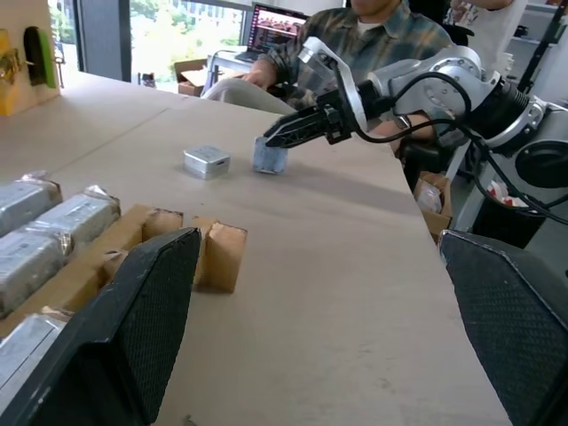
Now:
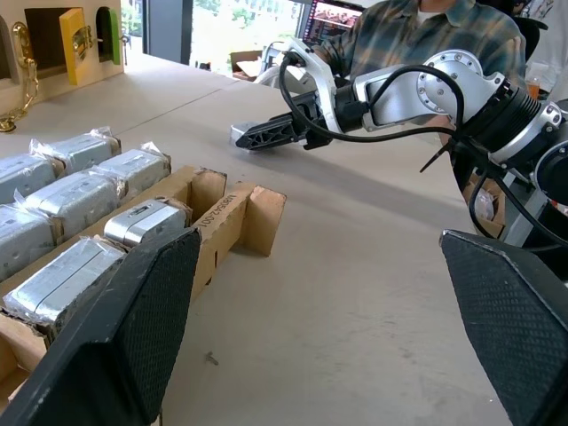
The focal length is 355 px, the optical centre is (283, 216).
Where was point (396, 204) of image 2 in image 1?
[357, 220]
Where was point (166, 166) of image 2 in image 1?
[115, 210]
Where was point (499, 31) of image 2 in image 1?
[433, 40]
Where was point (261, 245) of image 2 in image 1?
[224, 282]
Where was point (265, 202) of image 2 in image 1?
[226, 239]
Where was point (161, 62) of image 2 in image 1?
[100, 81]
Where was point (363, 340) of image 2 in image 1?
[342, 375]
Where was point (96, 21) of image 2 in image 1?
[24, 43]
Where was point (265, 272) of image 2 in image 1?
[235, 313]
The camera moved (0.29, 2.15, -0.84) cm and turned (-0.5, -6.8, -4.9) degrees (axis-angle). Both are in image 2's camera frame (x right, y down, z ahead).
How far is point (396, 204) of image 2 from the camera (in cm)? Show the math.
Match in image 1: (357, 220)
Lens distortion: small
With the camera's turn undone = (357, 220) rotated by (0.5, 6.8, 4.9) degrees = (402, 225)
Parallax in y = 225 − 204 = 21 px
Pixels from centre = 225 − 216 = 9 px
Depth = (focal length × move down − pixels from centre × move ahead) ÷ parallax = (355 × 2.15 − 9 × (-0.84)) ÷ 21 = (763.25 − (-7.56)) ÷ 21 = 770.81 ÷ 21 = 36.7 cm
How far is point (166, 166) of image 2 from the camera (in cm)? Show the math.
Match in image 1: (115, 210)
Lens distortion: small
With the camera's turn undone = (115, 210) rotated by (0.5, 6.8, 4.9) degrees = (165, 195)
Parallax in y = 195 − 166 = 29 px
Pixels from centre = 195 − 216 = -21 px
Depth = (focal length × move down − pixels from centre × move ahead) ÷ parallax = (355 × 2.15 − (-21) × (-0.84)) ÷ 29 = (763.25 − 17.64) ÷ 29 = 745.61 ÷ 29 = 25.7 cm
